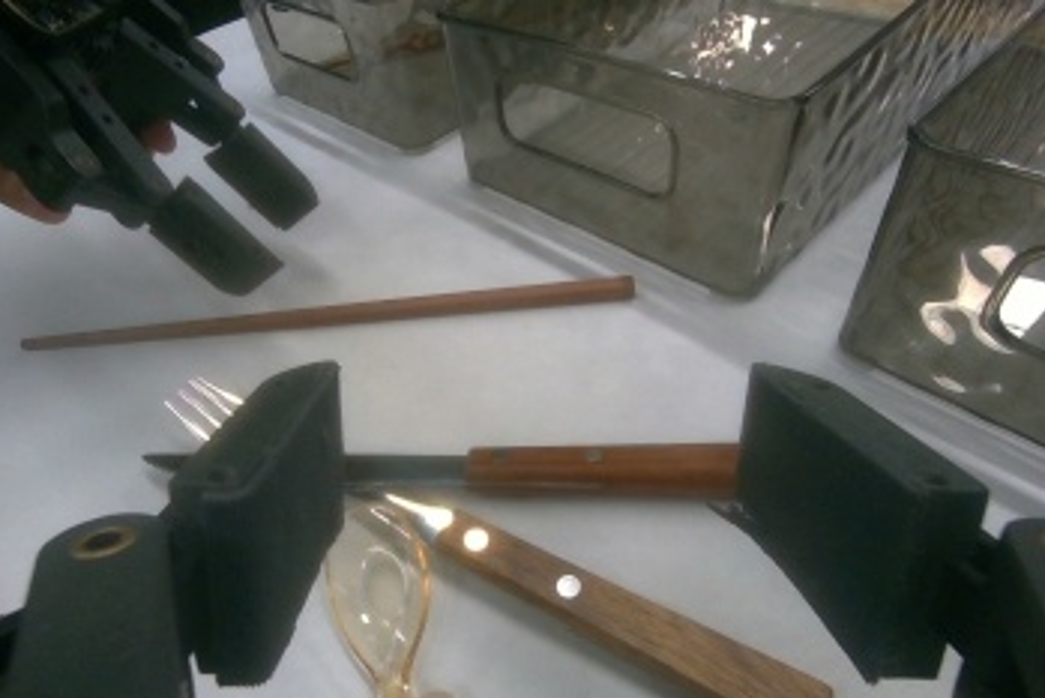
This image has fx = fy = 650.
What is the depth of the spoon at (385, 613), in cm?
17.6
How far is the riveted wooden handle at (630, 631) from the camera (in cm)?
14.8
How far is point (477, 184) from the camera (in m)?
0.310
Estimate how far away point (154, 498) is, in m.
0.211
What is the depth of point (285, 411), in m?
0.080
